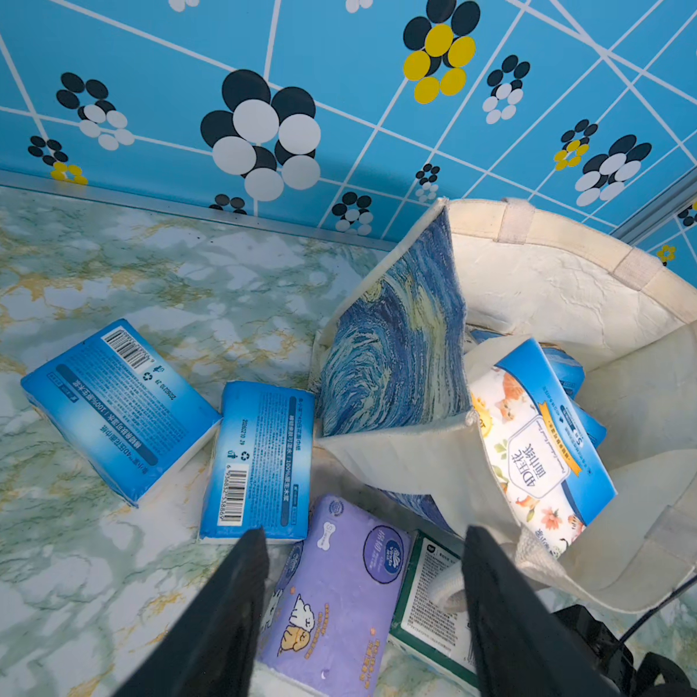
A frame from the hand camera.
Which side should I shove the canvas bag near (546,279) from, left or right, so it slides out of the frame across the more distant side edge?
right
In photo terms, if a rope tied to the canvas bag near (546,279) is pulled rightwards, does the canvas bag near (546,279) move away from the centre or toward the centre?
away from the centre
